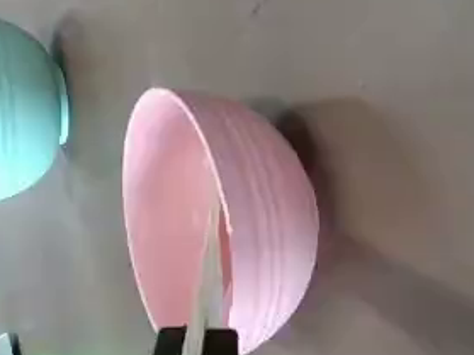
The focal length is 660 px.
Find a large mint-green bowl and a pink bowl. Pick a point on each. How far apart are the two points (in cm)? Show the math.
Large mint-green bowl: pixel (11, 104), depth ≈ 59.2 cm
Pink bowl: pixel (267, 248), depth ≈ 23.2 cm
Difference in the image plane ≈ 22.4 cm
Depth difference = 59.2 - 23.2 = 36.0 cm
Total distance = √(difference in the image plane² + depth difference²) = √(22.4² + 36.0²) = 42.4 cm
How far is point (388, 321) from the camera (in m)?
0.241
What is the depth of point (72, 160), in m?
0.686
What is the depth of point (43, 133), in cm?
62.6
